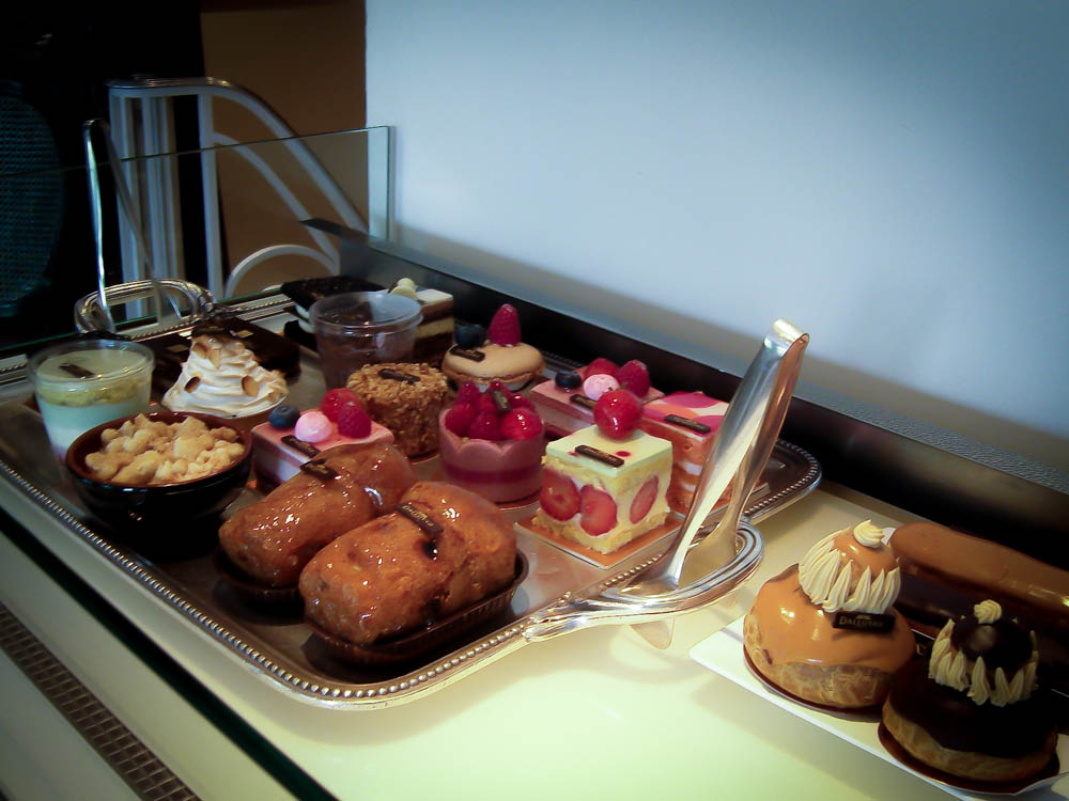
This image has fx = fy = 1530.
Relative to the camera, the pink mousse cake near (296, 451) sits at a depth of 33 in.
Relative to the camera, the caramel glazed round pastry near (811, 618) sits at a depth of 27 in.
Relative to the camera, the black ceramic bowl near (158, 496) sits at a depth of 30 in.
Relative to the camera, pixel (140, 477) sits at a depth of 31 in.
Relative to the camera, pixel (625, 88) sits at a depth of 38 in.
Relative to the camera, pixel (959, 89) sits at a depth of 32 in.
